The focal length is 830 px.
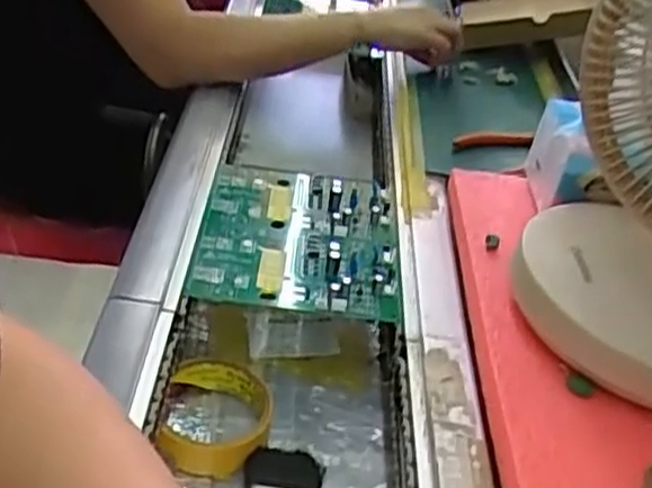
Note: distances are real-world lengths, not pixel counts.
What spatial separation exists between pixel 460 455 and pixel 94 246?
0.590 m

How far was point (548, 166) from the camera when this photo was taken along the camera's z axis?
0.654 meters

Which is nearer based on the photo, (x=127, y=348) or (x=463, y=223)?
(x=127, y=348)

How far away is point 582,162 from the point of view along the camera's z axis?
0.615 m

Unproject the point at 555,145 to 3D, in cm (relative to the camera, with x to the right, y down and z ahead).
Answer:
(17.9, -7.7, 65.0)

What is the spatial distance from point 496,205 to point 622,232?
12.6 centimetres

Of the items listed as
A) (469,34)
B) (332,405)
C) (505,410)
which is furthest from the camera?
(469,34)

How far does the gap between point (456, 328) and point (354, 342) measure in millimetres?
124

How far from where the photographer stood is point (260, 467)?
1.845 feet

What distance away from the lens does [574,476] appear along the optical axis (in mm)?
443

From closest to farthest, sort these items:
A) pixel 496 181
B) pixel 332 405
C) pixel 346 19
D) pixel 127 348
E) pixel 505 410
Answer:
pixel 505 410, pixel 127 348, pixel 332 405, pixel 496 181, pixel 346 19

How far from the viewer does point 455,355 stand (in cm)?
56.1

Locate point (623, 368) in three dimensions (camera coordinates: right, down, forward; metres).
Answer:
(0.178, 0.074, 0.500)

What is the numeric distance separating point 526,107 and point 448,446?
0.625 m

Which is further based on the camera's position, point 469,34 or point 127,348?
point 469,34

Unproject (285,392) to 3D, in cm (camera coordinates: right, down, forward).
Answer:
(-3.2, 11.7, 64.5)

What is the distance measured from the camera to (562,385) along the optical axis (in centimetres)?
50.3

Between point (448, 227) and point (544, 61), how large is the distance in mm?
470

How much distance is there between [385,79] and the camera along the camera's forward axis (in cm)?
101.8

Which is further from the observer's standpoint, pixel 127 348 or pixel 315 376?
pixel 315 376

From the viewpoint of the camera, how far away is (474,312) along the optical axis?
1.863 ft

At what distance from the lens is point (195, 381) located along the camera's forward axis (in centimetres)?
61.3

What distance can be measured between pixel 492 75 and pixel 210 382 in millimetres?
534
